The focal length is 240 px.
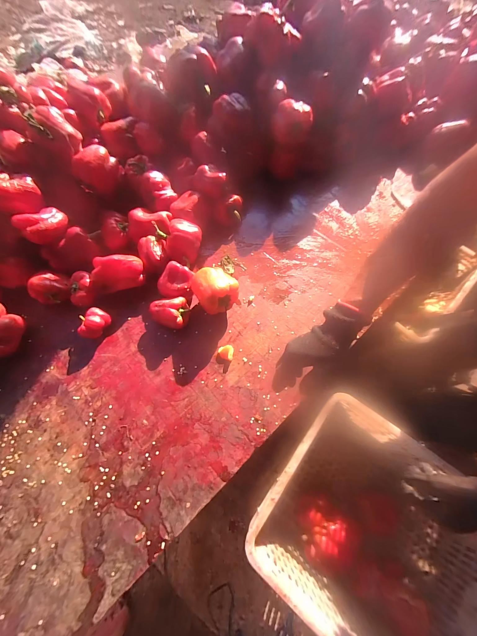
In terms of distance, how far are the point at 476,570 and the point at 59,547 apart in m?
0.853

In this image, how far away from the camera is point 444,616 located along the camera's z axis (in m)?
0.546

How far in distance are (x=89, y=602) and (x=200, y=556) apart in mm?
371

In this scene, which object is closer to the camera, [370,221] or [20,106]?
[20,106]

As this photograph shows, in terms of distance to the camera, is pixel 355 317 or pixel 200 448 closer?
pixel 355 317

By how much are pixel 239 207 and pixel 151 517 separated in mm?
646

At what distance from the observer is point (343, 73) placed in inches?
26.04

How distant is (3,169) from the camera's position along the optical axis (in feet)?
1.568

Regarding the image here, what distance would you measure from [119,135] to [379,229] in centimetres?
70.5

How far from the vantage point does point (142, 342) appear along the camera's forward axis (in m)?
0.498

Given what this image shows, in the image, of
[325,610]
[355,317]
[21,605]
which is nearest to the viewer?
[355,317]

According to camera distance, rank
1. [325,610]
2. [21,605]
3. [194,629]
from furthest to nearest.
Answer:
[194,629] → [325,610] → [21,605]

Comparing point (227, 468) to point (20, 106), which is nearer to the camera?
point (227, 468)

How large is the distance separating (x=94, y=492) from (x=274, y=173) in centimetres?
87.1

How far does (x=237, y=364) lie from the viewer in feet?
1.586

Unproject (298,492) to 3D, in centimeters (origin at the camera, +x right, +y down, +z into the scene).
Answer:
(16.8, 48.8, 67.2)

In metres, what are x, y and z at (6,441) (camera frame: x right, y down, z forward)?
(-0.406, 0.218, 0.421)

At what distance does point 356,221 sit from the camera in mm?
632

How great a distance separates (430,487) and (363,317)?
0.838 ft

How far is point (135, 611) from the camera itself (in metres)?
0.556

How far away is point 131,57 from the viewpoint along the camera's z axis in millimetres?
1607

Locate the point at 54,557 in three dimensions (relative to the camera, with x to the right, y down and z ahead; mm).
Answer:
(-281, 366, 366)

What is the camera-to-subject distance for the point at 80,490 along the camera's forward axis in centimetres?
39.7
